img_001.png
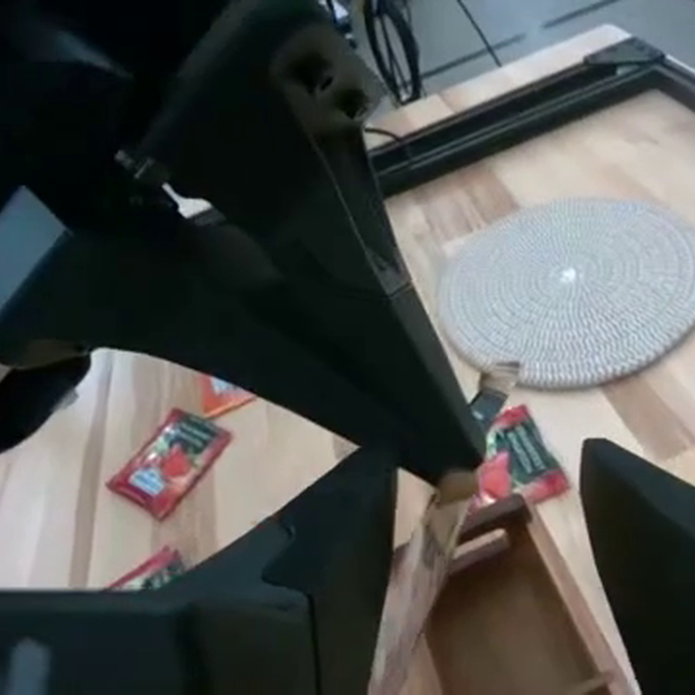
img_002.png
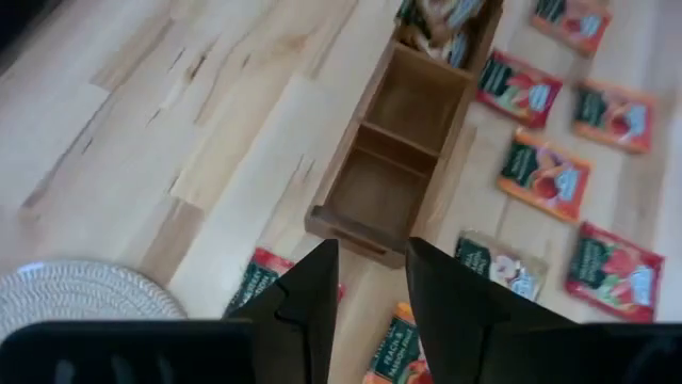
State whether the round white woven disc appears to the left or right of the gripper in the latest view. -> left
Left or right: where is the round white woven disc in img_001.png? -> right
